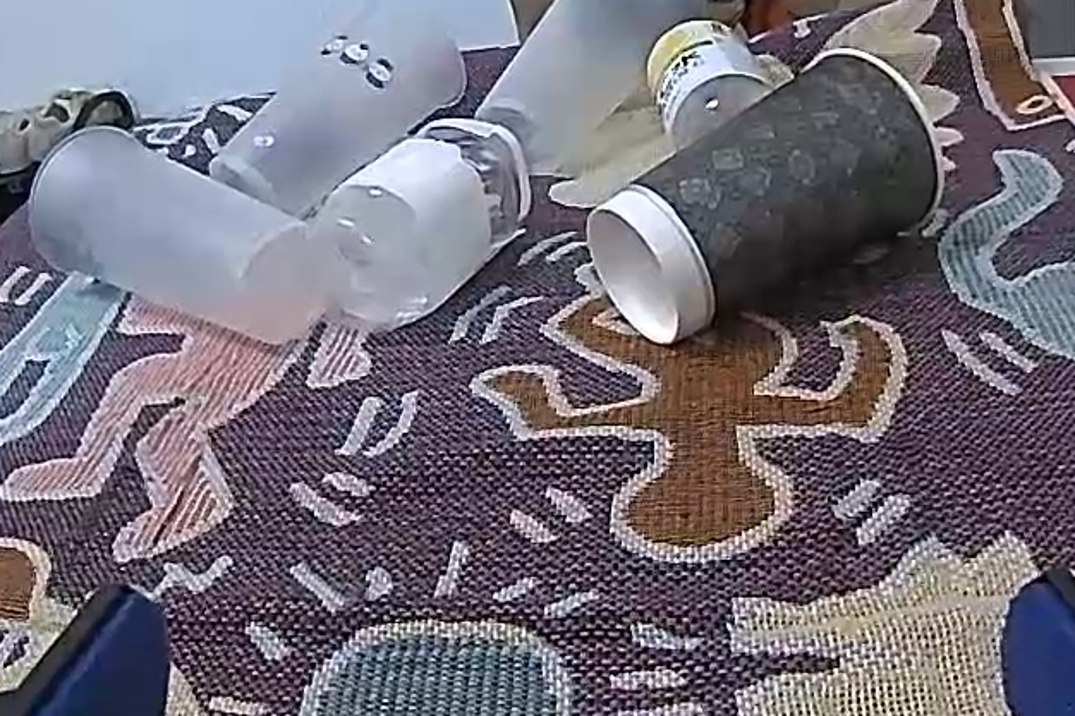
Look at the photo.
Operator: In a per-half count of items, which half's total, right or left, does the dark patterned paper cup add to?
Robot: right
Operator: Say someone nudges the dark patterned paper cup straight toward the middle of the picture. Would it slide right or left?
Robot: left
